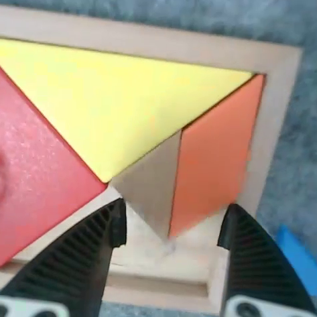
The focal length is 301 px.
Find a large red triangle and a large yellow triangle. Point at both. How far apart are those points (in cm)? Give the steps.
Large red triangle: pixel (31, 167), depth ≈ 12.0 cm
Large yellow triangle: pixel (117, 101), depth ≈ 11.0 cm
Difference in the image plane ≈ 4.3 cm
Depth difference = 12.0 - 11.0 = 1.0 cm
Straight-line distance = sqrt(difference in the image plane^2 + depth difference^2) = sqrt(4.3^2 + 1.0^2) = 4.4 cm
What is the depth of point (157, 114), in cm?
11.1
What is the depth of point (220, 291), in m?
0.140
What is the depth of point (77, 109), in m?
0.111
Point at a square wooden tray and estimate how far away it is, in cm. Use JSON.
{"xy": [131, 38], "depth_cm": 10.3}
